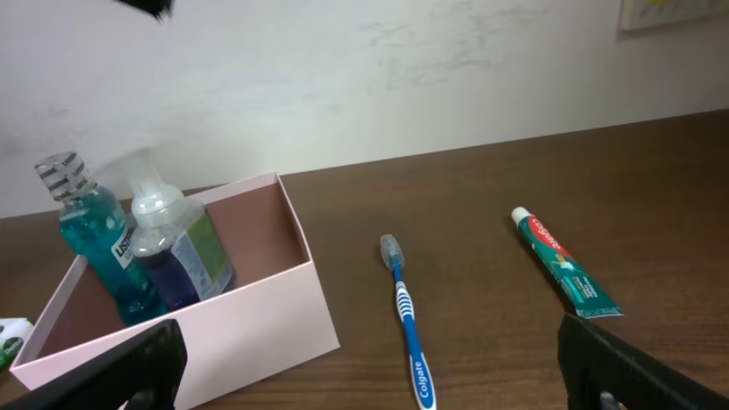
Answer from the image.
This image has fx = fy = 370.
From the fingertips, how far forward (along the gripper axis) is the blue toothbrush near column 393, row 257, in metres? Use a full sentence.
Counting only the direction the gripper points, the blue toothbrush near column 393, row 257 is ahead of the jaw tips by 0.239 m.
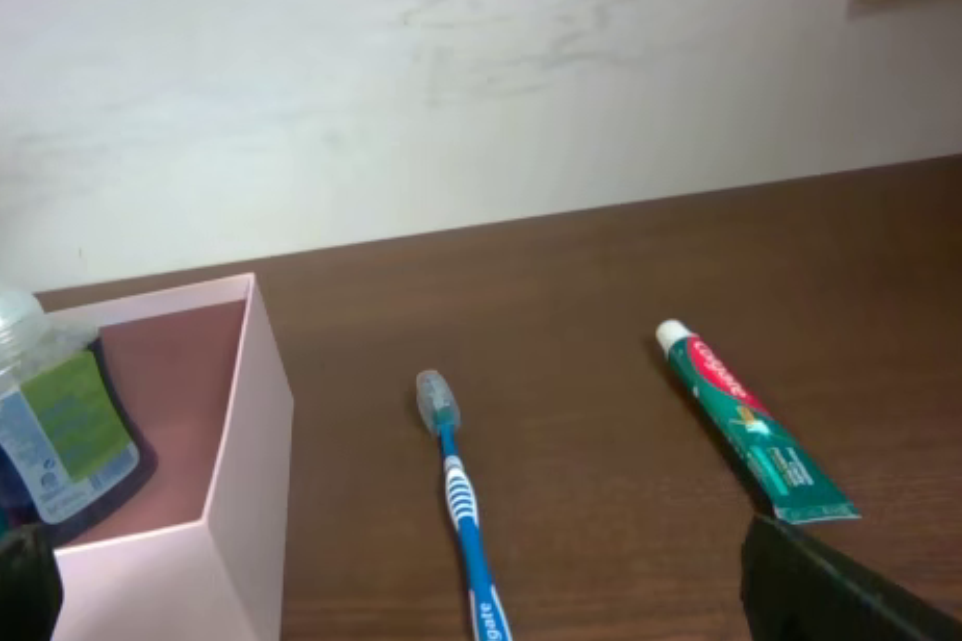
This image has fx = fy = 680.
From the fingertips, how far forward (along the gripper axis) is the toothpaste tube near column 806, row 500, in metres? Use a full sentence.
Counting only the direction the gripper points, the toothpaste tube near column 806, row 500 is ahead of the jaw tips by 0.152 m.
